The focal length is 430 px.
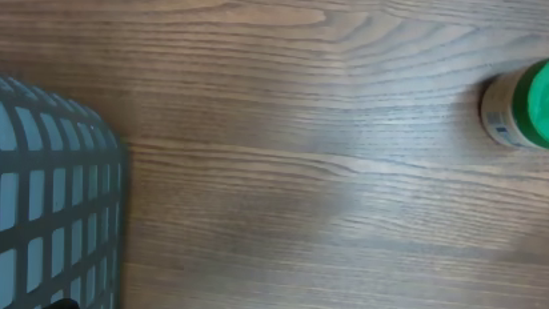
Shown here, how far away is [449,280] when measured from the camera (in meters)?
0.37

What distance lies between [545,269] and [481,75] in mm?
184

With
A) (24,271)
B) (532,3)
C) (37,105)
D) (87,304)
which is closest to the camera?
(24,271)

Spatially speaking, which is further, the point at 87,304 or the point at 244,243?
the point at 244,243

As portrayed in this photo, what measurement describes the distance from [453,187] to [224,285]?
22.3 centimetres

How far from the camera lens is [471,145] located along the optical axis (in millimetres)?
366

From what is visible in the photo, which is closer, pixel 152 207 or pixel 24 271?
pixel 24 271

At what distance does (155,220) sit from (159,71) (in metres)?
0.13

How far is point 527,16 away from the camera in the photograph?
358 millimetres

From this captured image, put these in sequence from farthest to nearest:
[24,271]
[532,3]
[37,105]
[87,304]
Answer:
[532,3]
[87,304]
[37,105]
[24,271]

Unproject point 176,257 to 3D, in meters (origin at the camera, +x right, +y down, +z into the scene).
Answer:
(-0.087, 0.093, 0.394)

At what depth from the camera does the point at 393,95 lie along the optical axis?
371mm

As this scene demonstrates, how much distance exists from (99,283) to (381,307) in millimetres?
234

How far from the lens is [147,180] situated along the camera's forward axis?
0.39 metres

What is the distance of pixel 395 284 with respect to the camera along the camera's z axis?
37.7 cm

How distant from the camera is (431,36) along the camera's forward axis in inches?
14.41

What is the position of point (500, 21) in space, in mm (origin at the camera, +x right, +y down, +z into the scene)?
(195, -115, 360)

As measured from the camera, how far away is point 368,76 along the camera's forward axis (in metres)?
0.37

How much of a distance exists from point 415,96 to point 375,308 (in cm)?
19.2

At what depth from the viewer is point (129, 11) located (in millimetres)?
389

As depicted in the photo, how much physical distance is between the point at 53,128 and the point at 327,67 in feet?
0.71

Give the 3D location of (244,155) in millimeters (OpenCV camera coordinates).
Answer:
(-25, 1, 385)

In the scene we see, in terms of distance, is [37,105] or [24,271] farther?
[37,105]
